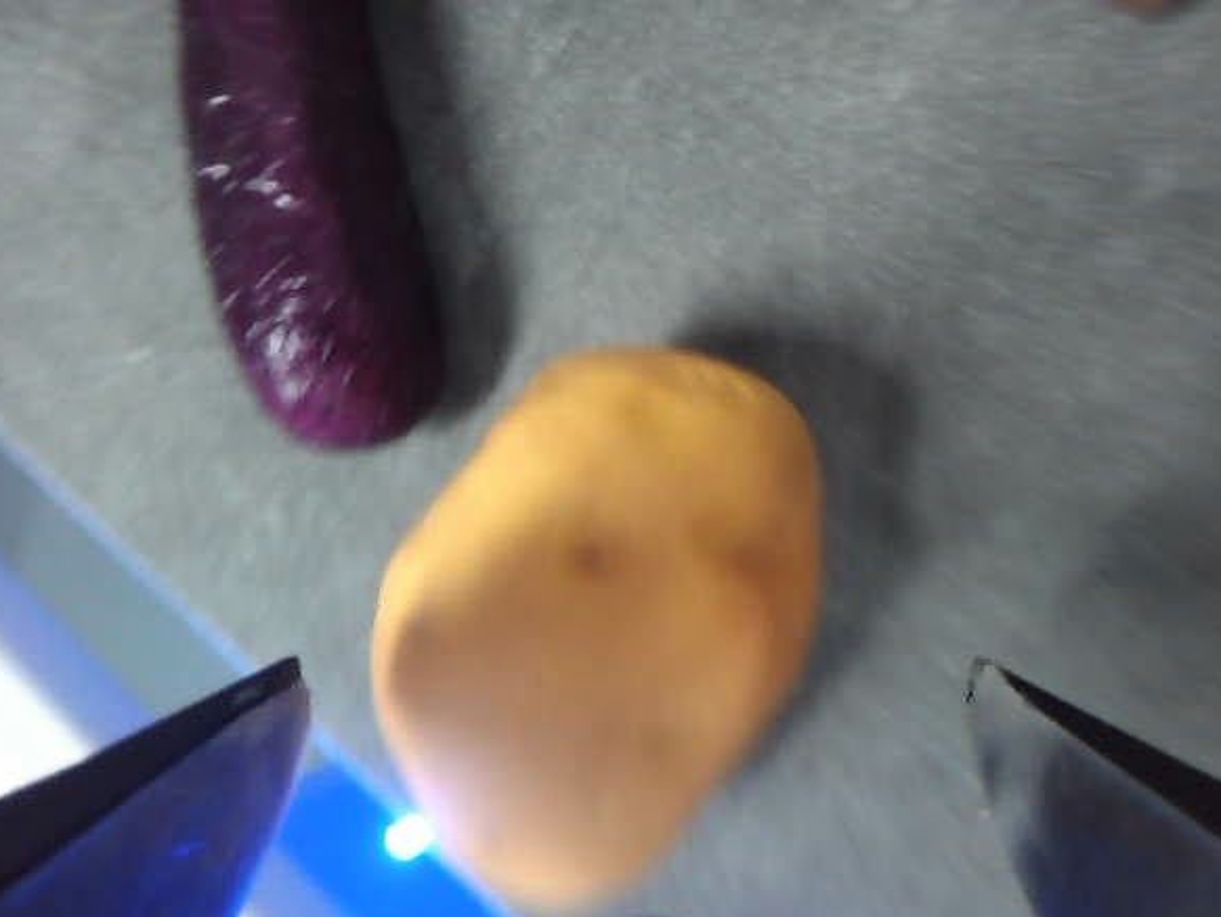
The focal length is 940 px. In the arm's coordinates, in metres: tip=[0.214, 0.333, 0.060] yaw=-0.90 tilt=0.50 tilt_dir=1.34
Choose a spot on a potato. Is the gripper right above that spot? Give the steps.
Potato: at (594, 628)
Spot straight below the gripper: (641, 683)
Offset right in the picture: about -0.005 m
Offset up in the picture: about 0.009 m
Picture right, in the arm's axes = (cos(yaw), sin(yaw)) = (cos(-0.90), sin(-0.90)) = (0.622, -0.783)
Picture up, in the arm's axes = (-sin(yaw), cos(yaw)) = (0.783, 0.622)
Move = offset right * picture right + offset up * picture up = -0.005 * (0.622, -0.783) + 0.009 * (0.783, 0.622) = (0.004, 0.010) m
Goal = tip + move = (0.214, 0.333) + (0.004, 0.010) = (0.218, 0.343) m
Length of the move = sqrt(0.004^2 + 0.010^2) = 0.011 m
Lined up (within 0.02 m)? 0.011 < 0.02, so yes
